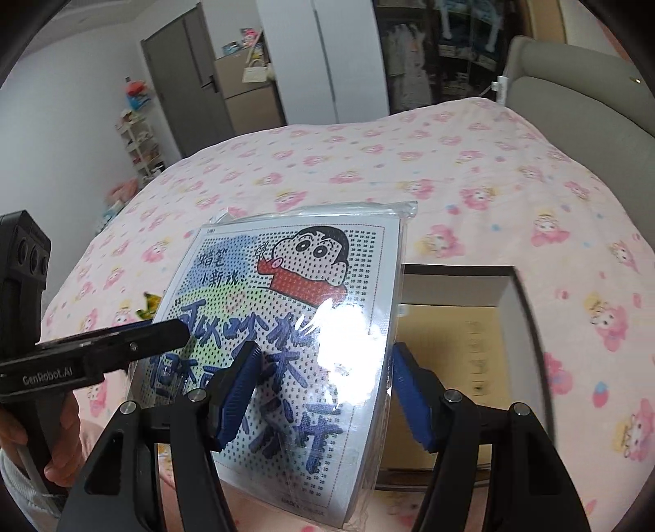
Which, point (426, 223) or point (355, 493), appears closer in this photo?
point (355, 493)

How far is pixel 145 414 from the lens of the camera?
6.0 centimetres

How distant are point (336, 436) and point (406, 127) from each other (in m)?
1.039

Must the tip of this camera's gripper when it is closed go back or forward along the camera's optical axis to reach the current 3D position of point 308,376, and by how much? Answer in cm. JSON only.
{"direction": "back", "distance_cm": 2.2}

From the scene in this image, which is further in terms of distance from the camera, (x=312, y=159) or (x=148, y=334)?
(x=312, y=159)

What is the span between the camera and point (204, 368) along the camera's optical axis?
0.126 m

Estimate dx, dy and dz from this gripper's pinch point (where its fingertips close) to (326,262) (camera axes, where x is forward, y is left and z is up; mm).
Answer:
(3, 0, 46)

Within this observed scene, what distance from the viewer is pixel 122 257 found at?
591mm

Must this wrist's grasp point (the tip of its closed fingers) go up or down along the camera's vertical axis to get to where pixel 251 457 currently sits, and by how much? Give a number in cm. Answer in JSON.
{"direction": "down", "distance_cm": 4.8}

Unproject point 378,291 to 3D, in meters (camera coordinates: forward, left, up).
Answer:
(0.116, -0.025, -0.005)

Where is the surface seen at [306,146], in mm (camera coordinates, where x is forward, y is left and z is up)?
(843, 67, 497)

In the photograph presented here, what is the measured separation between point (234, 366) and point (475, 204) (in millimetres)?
535

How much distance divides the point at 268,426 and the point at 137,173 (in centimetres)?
275.4

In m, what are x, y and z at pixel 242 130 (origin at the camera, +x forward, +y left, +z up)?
(1.779, 0.689, 1.264)

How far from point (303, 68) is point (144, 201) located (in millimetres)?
1366

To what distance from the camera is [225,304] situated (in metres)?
0.142

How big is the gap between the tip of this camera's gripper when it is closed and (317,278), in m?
0.038

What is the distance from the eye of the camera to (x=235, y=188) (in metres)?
0.698

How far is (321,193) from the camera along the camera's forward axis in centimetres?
59.1

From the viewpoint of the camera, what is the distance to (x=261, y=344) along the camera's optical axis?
122 millimetres

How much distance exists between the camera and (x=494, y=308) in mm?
296

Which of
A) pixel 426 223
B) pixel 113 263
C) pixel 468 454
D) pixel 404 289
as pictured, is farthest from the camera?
pixel 113 263

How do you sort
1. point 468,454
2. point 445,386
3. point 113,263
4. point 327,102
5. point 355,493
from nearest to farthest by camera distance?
1. point 468,454
2. point 355,493
3. point 445,386
4. point 113,263
5. point 327,102

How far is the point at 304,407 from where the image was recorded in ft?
0.331

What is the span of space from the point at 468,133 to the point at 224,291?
0.891m

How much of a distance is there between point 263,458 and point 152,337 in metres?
0.082

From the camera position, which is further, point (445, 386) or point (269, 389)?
point (445, 386)
